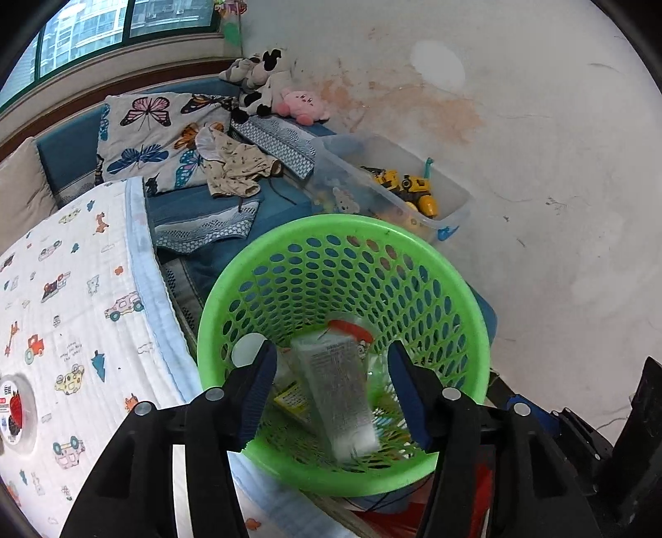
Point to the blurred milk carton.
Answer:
(337, 397)

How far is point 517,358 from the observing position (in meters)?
0.75

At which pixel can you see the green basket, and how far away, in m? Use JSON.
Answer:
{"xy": [472, 331], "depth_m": 0.229}

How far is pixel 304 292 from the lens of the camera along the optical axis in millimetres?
353

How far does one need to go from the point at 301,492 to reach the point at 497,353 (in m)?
0.96

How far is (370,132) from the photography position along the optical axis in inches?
31.55

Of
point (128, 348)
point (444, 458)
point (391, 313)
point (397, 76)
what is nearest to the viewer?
point (444, 458)

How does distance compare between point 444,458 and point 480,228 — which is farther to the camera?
point 480,228

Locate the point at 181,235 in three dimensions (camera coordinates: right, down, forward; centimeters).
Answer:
(-43.6, -13.5, 64.8)

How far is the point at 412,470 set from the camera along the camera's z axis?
0.490 ft

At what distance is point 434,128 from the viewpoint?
64.3 centimetres

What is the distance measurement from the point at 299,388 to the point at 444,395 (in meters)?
0.20

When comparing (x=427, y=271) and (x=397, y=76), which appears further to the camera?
(x=397, y=76)

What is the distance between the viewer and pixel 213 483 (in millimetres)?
40

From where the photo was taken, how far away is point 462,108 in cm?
54.4

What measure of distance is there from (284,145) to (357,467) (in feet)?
3.13

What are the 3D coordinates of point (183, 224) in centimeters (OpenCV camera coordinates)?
(-45.7, -17.9, 68.4)

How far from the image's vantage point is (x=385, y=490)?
0.457ft

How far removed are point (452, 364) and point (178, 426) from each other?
0.852ft
